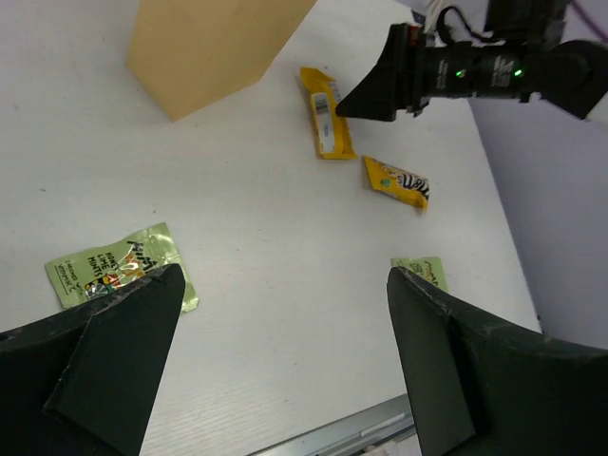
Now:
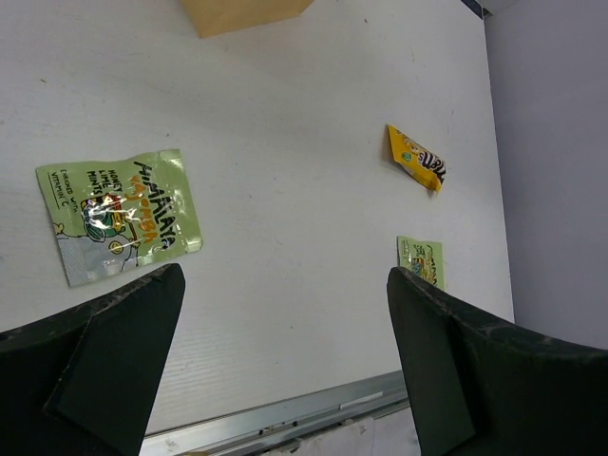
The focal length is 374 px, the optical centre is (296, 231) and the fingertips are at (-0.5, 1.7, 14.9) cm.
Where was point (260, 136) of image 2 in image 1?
[239, 194]
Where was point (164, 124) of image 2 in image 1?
[150, 203]
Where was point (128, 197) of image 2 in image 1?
[125, 273]
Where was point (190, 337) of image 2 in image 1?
[198, 389]
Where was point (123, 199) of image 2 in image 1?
[122, 276]
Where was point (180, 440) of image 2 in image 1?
out of view
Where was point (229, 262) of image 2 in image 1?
[226, 314]
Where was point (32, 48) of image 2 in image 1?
[31, 165]
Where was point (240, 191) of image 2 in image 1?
[227, 247]
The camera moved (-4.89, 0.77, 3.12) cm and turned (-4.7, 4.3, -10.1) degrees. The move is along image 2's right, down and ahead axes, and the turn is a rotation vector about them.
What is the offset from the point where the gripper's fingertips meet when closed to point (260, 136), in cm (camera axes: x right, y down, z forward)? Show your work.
Same point in image 1: (239, 194)
Lens distortion: small
Without the rotation = (239, 194) rotated by (4.7, -4.3, 10.1) degrees = (219, 150)
Shift in x = 219 − 260 = -41 px
Pixels from centre = 219 − 296 = -77 px
Depth = (focal length × move right − pixels from centre × move ahead) ÷ shift = (374 × (-4.89) − (-77) × 3.12) ÷ (-41) = (-1828.86 − (-240.24)) ÷ (-41) = -1588.62 ÷ (-41) = 38.7 cm
Right of the camera = (x − centre x) × depth ÷ focal length = (260 − 296) × 38.7 ÷ 374 = -3.7 cm
Down from the camera = (y − centre y) × depth ÷ focal length = (136 − 231) × 38.7 ÷ 374 = -9.8 cm
Offset = (right, down, depth) − fingertips = (-3.7, -9.8, 38.7) − (-0.5, 1.7, 14.9) = (-3.2, -11.5, 23.8) cm
Between the fingers? no
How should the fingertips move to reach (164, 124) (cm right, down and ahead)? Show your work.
Same point in image 1: (150, 203)
Lens distortion: small
Without the rotation = (150, 203) rotated by (4.7, -4.3, 10.1) degrees = (125, 142)
Shift in x = 125 − 164 = -39 px
Pixels from centre = 125 − 296 = -171 px
Depth = (focal length × move right − pixels from centre × move ahead) ÷ shift = (374 × (-4.89) − (-171) × 3.12) ÷ (-39) = (-1828.86 − (-533.52)) ÷ (-39) = -1295.34 ÷ (-39) = 33.2 cm
Right of the camera = (x − centre x) × depth ÷ focal length = (164 − 296) × 33.2 ÷ 374 = -11.7 cm
Down from the camera = (y − centre y) × depth ÷ focal length = (124 − 231) × 33.2 ÷ 374 = -9.5 cm
Offset = (right, down, depth) − fingertips = (-11.7, -9.5, 33.2) − (-0.5, 1.7, 14.9) = (-11.2, -11.2, 18.3) cm
Between the fingers? no
